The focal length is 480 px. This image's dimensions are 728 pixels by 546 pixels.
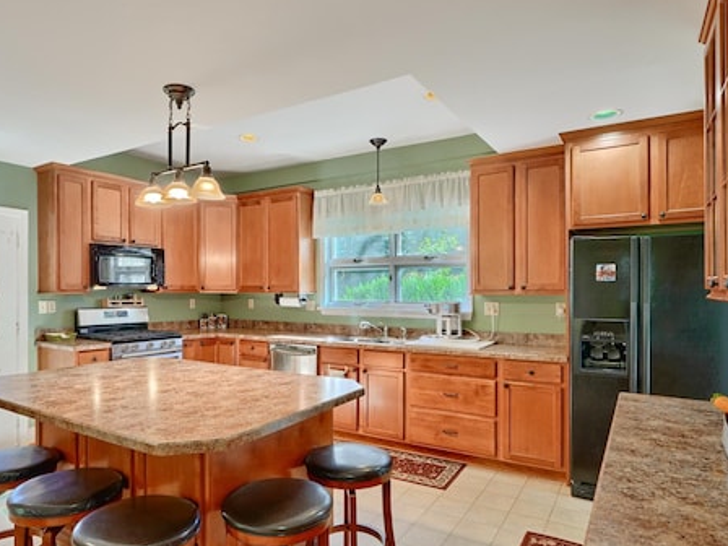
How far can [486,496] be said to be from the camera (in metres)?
3.07

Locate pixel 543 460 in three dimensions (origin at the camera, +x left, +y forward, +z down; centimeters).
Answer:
(-122, 333, 130)

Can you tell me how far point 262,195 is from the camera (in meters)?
5.02

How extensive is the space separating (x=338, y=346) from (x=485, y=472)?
1.49 metres

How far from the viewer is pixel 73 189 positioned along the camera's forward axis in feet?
13.2

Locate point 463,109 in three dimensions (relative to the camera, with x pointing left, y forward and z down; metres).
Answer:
(-0.57, 2.90, -0.94)

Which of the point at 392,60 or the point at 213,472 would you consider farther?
the point at 392,60

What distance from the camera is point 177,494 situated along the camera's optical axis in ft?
5.67

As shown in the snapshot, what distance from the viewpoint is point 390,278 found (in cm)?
471

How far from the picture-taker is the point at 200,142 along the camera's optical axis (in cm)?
424

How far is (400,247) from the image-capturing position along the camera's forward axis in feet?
15.4

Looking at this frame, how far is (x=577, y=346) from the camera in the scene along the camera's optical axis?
319cm

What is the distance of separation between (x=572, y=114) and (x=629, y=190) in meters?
0.65

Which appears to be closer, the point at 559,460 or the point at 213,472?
the point at 213,472

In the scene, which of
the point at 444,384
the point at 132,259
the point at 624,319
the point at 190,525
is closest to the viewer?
the point at 190,525

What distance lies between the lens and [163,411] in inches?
67.2

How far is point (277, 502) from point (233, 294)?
4202 mm

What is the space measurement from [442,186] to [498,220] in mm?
688

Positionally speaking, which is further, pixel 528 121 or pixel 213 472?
pixel 528 121

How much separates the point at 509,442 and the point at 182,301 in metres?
3.64

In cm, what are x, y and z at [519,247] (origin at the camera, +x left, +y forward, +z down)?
(-117, 375, -18)

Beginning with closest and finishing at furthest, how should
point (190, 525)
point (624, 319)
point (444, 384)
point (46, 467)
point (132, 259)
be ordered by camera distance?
point (190, 525) < point (46, 467) < point (624, 319) < point (444, 384) < point (132, 259)

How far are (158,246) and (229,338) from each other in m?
1.16
